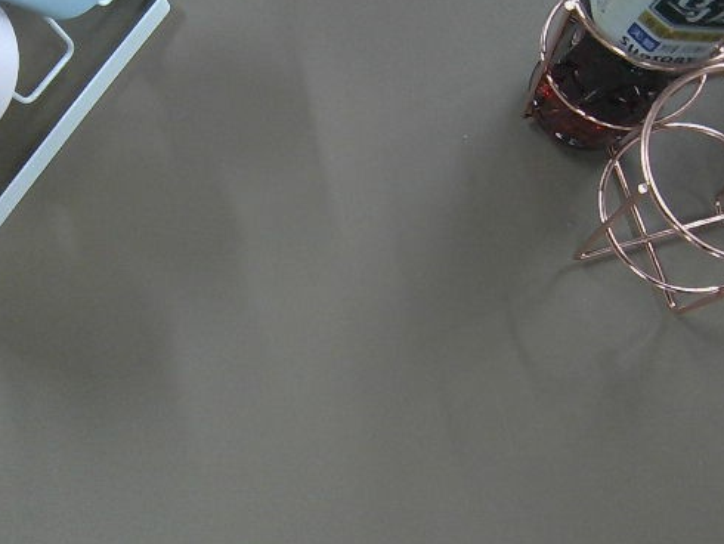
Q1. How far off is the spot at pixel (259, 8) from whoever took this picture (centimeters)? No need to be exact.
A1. 43

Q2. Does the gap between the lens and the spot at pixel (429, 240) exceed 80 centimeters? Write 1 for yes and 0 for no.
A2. 0

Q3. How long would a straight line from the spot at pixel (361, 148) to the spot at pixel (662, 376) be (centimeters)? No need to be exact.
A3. 21

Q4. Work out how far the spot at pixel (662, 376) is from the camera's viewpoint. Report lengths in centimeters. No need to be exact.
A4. 37

